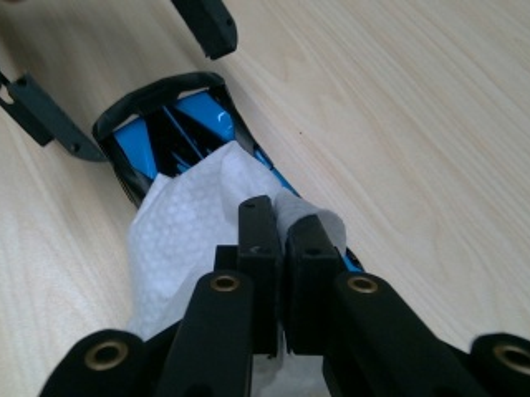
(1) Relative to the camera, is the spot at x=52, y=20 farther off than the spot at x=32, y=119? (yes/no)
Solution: yes
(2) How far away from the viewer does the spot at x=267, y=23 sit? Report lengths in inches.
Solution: That's 9.8 in.
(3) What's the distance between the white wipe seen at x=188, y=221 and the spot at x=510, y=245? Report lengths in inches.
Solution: Just about 7.2 in.
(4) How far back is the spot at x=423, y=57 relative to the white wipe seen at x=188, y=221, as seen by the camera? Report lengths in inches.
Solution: I'd say 6.0 in.
